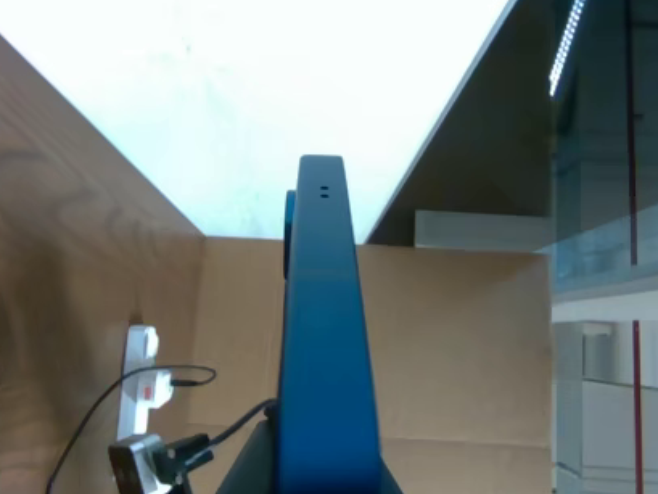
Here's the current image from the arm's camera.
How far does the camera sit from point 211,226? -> Its depth is about 42.2in.
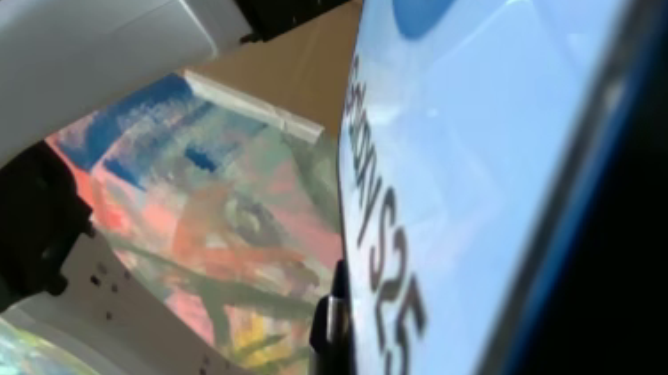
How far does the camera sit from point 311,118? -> Its depth is about 36.1in.
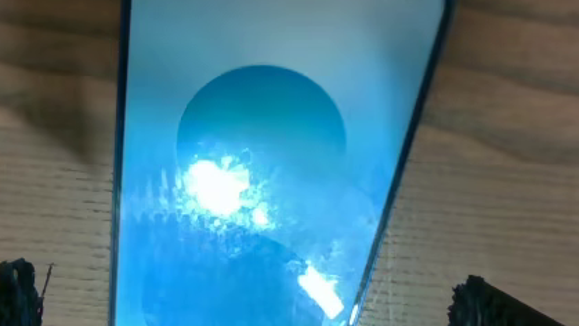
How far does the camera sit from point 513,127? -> Its depth is about 5.1in.
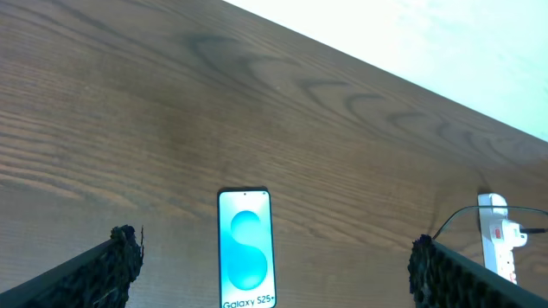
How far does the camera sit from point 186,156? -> Its depth is about 15.0in.
